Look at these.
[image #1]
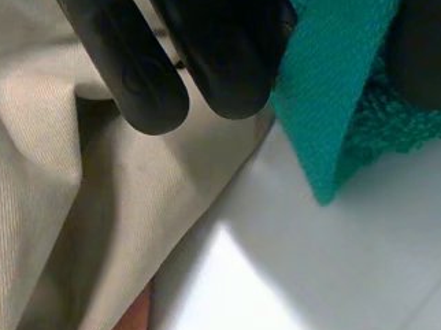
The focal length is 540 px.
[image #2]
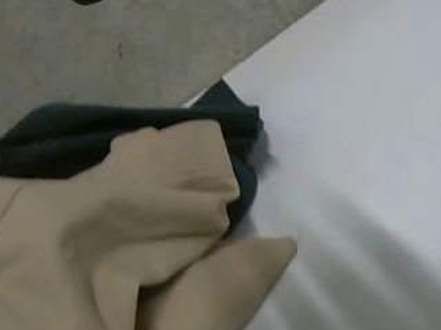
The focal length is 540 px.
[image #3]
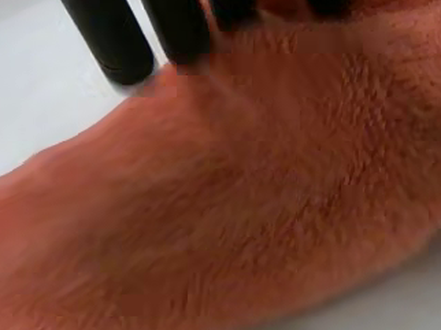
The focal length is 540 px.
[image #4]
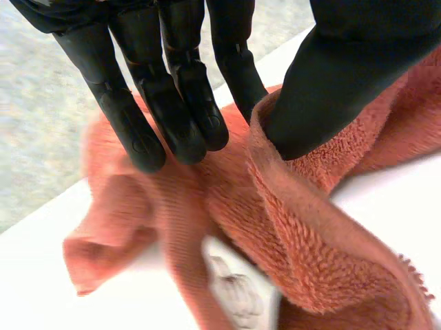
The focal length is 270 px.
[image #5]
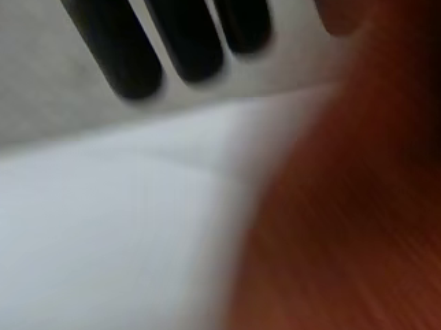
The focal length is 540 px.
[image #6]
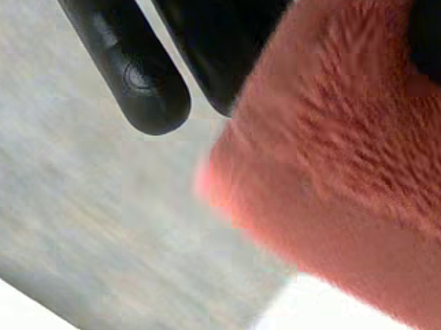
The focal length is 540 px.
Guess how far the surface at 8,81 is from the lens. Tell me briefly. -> It's 56.0 centimetres away.
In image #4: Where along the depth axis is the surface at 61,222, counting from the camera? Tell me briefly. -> Somewhere near 39.8 centimetres.
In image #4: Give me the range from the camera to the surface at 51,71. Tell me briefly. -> Roughly 54.8 centimetres from the viewpoint.
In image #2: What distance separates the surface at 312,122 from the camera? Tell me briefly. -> Approximately 42.6 centimetres.
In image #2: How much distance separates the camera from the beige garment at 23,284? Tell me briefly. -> Somewhere near 24.5 centimetres.
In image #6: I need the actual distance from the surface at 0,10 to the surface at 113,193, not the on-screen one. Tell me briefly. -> It's about 21.1 centimetres.
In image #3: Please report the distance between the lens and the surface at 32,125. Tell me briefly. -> 28.6 centimetres or so.
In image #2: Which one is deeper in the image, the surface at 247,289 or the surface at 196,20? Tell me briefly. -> It's the surface at 196,20.
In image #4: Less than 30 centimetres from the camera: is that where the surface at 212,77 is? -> no
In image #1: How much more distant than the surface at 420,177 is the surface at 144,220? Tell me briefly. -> Close to 2.7 centimetres.
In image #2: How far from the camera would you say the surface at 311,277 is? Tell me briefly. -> It's about 28.6 centimetres away.
